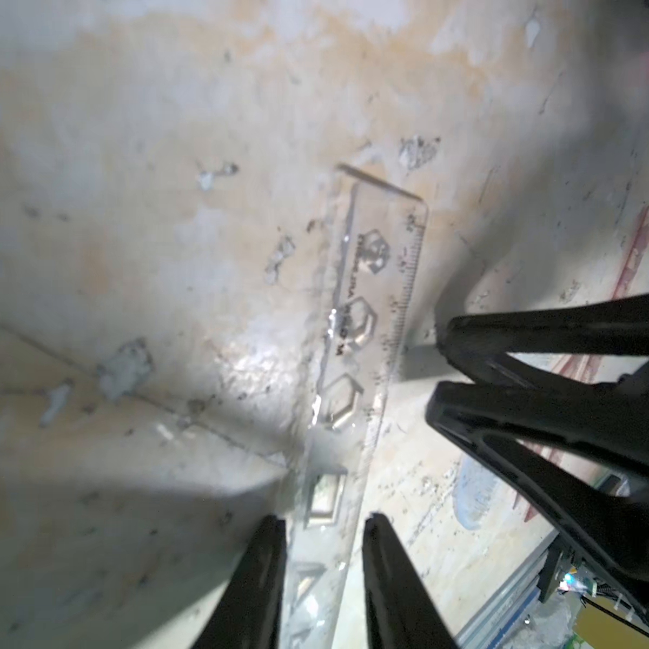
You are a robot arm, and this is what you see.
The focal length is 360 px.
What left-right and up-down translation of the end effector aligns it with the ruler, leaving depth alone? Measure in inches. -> Right: 0.4 inches; up: 2.8 inches.
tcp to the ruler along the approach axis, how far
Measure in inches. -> Around 0.9 inches.
